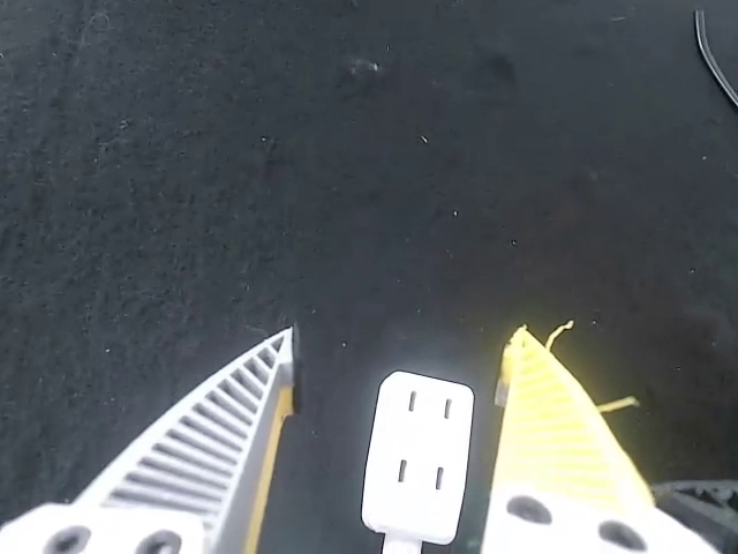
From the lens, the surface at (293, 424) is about 7.1 in away.
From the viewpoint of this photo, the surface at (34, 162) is 8.1 in away.
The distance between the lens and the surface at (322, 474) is 6.9 in.
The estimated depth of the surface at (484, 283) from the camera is 8.4 in.
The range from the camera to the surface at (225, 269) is 7.8 in.
